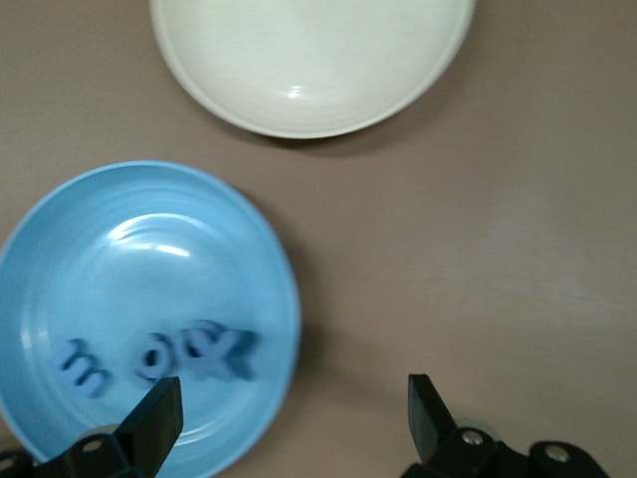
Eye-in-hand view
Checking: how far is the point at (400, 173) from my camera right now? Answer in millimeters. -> Roughly 249 millimeters
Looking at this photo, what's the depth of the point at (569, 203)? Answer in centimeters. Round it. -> Roughly 24 centimeters
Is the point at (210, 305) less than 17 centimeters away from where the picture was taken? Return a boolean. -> False
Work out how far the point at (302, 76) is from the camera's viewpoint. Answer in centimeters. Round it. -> Roughly 25 centimeters
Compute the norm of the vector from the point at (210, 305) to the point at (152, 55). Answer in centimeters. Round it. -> Roughly 18 centimeters
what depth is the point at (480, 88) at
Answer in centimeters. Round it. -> Roughly 25 centimeters
